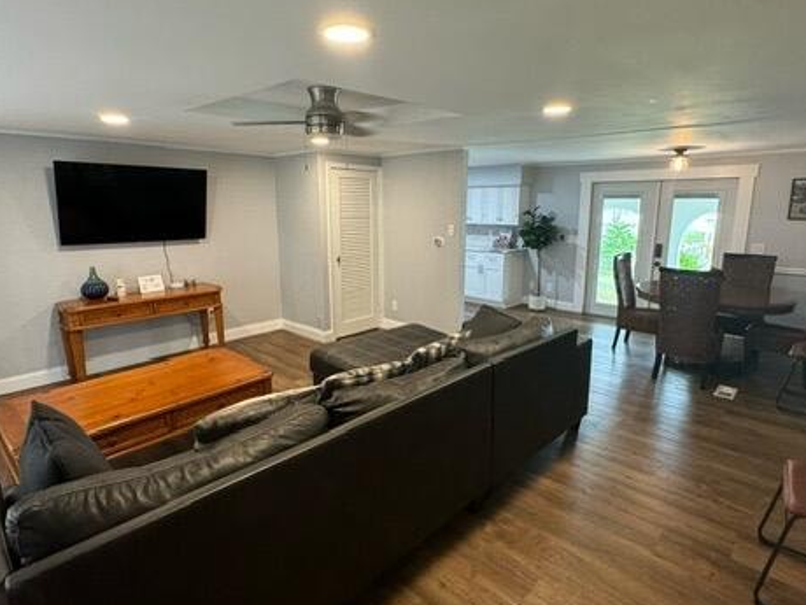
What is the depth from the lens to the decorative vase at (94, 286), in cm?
407.8
